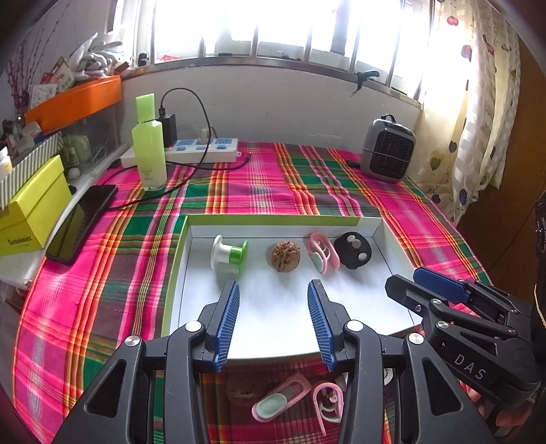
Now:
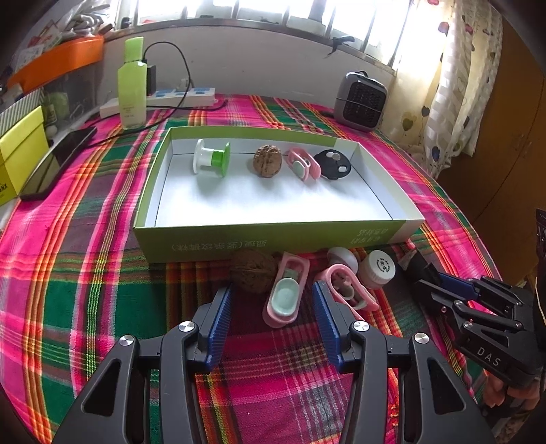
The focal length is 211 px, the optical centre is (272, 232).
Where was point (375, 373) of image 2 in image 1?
on the gripper
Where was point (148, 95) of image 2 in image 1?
[169, 148]
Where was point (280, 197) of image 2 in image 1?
[295, 298]
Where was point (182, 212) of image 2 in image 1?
hidden
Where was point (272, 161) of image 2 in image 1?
[290, 261]
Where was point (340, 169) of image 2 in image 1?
[359, 257]
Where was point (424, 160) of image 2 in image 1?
[451, 201]
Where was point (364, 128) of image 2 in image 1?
[392, 180]
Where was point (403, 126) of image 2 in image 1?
[431, 165]
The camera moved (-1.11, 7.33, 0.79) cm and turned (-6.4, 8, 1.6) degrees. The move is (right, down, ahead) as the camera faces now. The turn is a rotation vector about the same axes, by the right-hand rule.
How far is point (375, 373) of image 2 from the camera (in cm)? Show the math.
Match in image 1: it moves with the camera, so can't triangulate
Estimated depth ≈ 5.1 cm
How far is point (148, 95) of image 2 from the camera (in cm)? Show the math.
Match in image 1: (169, 148)
Lens distortion: too large to triangulate
Estimated depth ≈ 30.6 cm
